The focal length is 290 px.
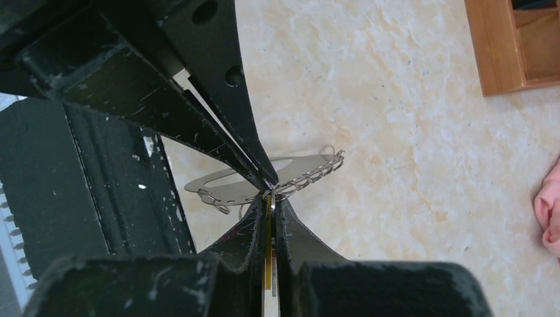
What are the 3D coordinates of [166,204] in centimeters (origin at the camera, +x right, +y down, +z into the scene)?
(-10.0, 3.9, 25.2)

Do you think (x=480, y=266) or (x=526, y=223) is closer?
(x=480, y=266)

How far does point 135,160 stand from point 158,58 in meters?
0.193

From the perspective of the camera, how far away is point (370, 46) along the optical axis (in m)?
0.325

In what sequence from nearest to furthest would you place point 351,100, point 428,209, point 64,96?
point 64,96 → point 351,100 → point 428,209

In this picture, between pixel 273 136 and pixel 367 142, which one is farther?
pixel 367 142

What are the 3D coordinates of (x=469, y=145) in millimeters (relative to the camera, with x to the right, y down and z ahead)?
(242, -19, 361)

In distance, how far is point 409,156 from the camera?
1.091 ft

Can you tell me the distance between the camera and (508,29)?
0.330m

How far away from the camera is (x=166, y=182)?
0.830 feet

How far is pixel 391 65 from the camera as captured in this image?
0.332 meters

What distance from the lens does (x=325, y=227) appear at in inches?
11.67

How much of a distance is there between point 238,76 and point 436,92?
326mm

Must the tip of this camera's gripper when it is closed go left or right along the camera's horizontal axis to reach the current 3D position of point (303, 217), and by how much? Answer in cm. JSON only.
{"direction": "right", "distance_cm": 2.8}

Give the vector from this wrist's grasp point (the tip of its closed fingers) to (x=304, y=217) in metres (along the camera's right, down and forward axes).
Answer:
(0.029, 0.037, 0.142)

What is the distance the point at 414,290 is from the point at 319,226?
0.888ft

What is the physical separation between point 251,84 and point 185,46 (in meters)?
0.209

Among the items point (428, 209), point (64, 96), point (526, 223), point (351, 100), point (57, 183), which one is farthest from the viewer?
point (526, 223)

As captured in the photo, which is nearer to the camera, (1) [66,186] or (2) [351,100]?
(1) [66,186]

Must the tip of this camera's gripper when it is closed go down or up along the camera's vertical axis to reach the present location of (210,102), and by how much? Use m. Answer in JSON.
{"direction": "up", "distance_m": 0.042}

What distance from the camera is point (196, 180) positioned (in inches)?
10.28

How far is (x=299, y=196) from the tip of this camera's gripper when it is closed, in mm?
144

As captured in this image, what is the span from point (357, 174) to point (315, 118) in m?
0.076

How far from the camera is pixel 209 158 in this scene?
0.265 meters

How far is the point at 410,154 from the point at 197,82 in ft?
0.982

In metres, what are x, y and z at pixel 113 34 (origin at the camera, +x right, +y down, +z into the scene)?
(-0.036, -0.028, 0.062)

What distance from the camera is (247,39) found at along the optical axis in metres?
0.283
